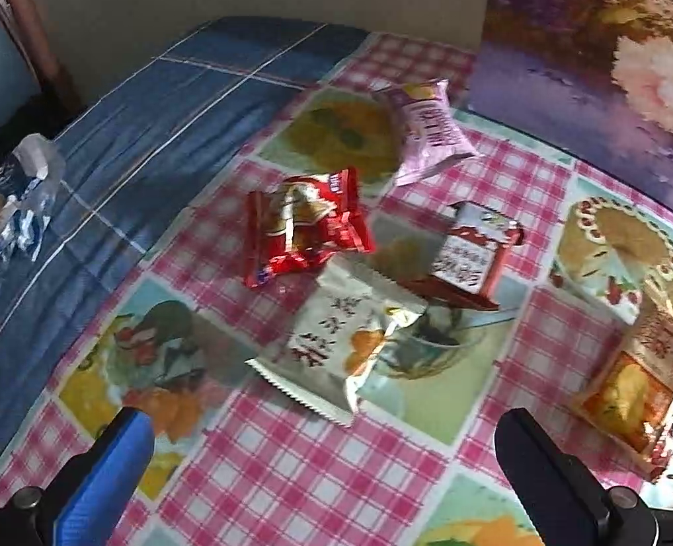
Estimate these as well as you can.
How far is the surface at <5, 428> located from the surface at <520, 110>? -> around 19.7 inches
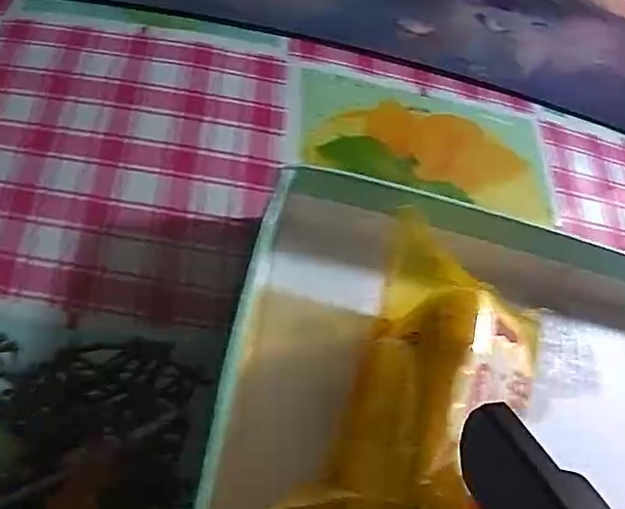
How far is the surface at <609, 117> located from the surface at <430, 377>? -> around 8.3 inches
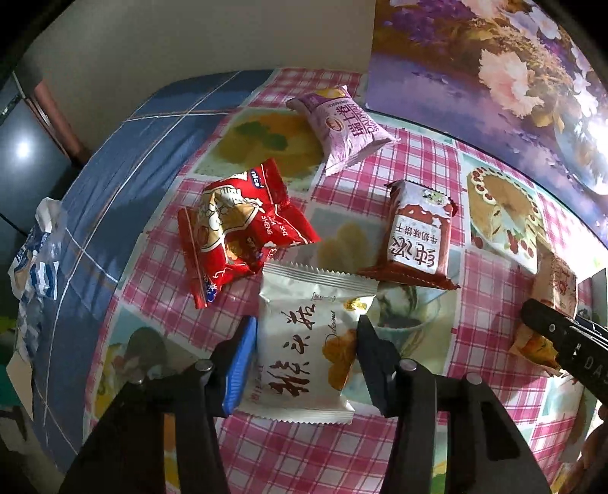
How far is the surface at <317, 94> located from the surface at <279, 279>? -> around 6.6 inches
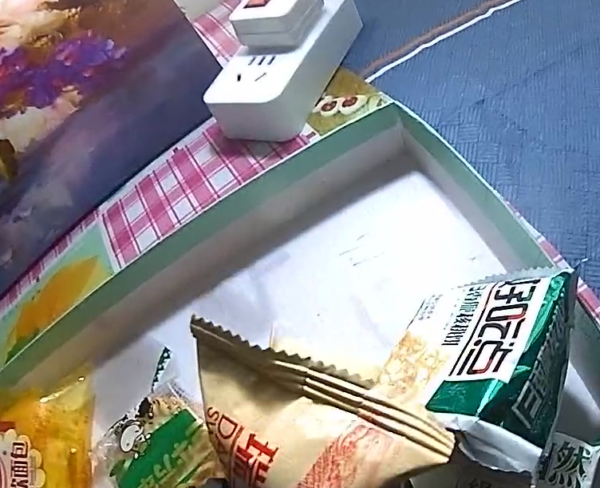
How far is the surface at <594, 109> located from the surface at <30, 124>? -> around 11.9 inches
